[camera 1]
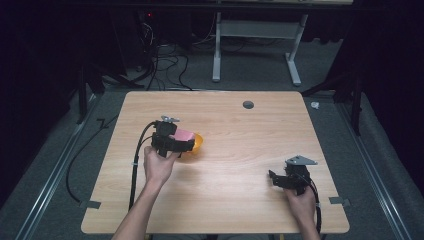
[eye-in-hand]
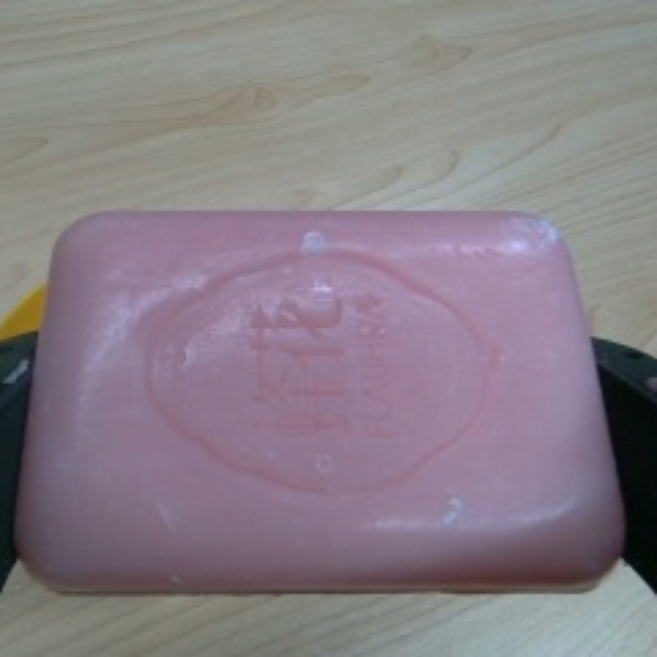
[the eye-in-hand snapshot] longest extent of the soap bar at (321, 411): 8 centimeters
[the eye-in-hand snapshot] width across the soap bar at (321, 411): 5 centimeters
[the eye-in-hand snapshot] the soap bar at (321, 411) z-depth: 8 centimeters
